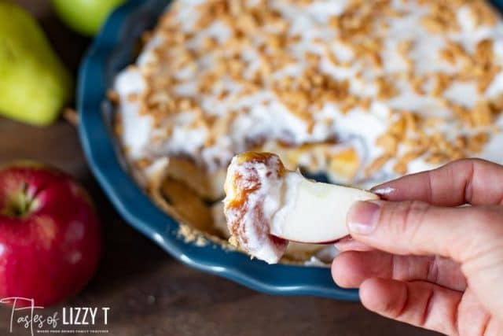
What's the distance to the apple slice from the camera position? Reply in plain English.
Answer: From the lens, the apple slice is about 15.3 in away.
